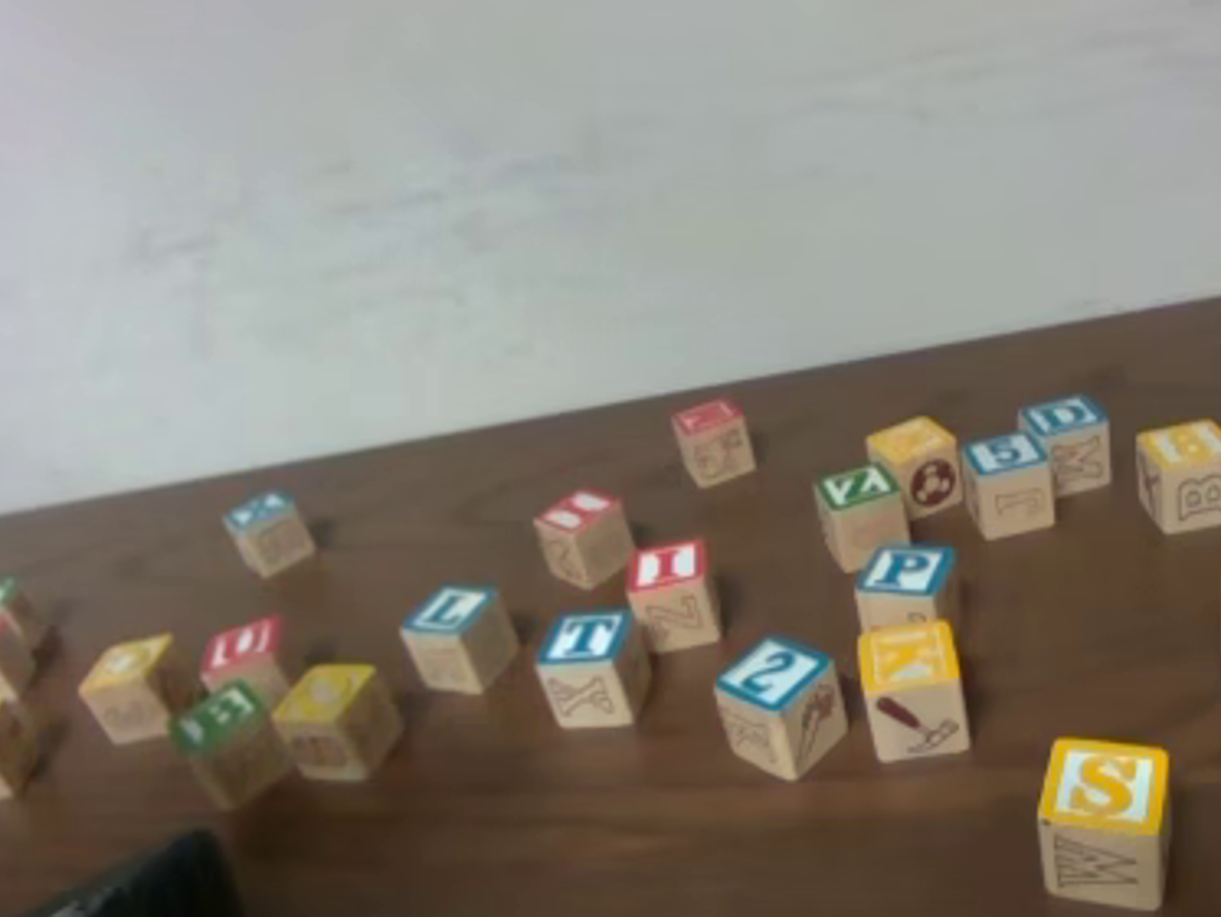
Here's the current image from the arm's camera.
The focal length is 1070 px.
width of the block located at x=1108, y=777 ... 3.1 centimetres
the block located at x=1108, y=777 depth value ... 27.4 centimetres
